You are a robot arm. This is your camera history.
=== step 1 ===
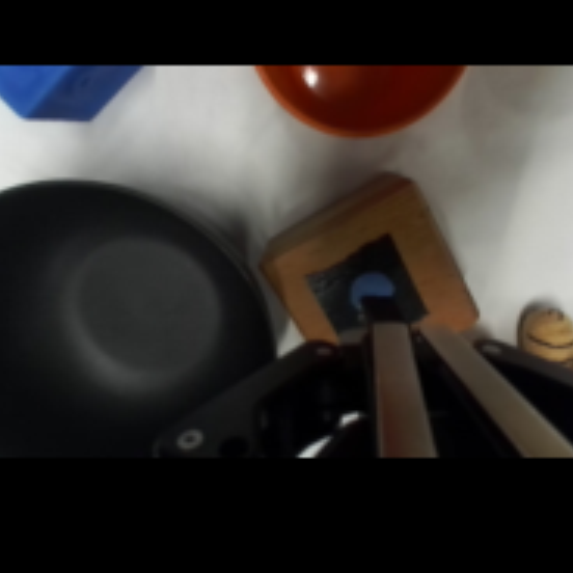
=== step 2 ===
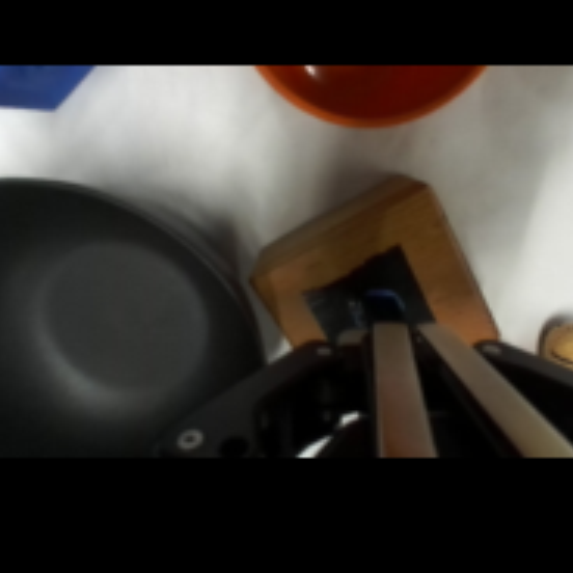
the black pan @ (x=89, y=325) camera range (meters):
0.219
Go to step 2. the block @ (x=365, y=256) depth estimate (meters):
0.161
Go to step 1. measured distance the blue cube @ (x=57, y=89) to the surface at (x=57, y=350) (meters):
0.156
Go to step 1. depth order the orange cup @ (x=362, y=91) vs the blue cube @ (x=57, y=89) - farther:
orange cup
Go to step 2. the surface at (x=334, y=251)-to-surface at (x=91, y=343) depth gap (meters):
0.063
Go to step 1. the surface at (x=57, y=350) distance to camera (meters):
0.245
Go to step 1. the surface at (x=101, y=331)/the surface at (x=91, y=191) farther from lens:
surface at (x=101, y=331)
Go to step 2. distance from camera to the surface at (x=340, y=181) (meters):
0.187
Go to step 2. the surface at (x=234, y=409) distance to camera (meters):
0.090
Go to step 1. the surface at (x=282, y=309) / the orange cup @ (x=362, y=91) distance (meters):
0.134
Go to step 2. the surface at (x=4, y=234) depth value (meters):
0.179
